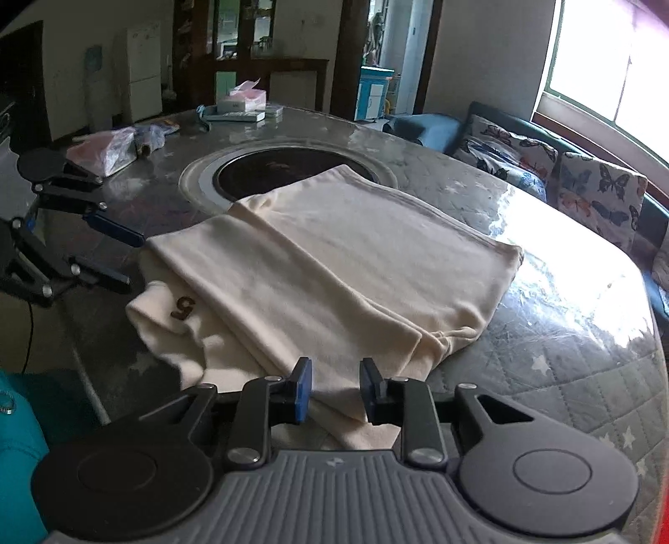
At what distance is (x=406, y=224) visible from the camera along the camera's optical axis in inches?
13.69

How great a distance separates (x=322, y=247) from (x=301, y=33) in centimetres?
296.8

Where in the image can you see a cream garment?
[334,268]

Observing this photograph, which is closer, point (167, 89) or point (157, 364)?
point (157, 364)

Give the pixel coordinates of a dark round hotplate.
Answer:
(289,176)

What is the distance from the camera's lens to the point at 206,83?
10.202ft

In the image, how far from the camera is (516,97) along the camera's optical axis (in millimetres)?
1510

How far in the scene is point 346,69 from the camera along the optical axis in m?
2.23

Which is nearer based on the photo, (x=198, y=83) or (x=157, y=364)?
(x=157, y=364)

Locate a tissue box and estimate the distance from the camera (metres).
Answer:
(247, 100), 0.658 metres

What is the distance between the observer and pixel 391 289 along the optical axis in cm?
26.4

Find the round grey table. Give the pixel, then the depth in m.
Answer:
[564,356], 0.231 m

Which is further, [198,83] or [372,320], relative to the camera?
[198,83]

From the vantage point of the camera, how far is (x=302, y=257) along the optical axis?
258 mm

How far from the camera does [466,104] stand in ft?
5.76

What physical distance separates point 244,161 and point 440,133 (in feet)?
4.60

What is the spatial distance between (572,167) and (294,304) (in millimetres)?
1976

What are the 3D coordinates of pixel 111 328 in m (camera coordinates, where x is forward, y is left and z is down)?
(0.204, 0.182, 0.031)

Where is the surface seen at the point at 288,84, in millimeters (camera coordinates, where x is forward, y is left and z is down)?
(2416, 436, -1915)

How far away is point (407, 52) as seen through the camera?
3.34 meters

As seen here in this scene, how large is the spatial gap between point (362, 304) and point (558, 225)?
1.484 ft
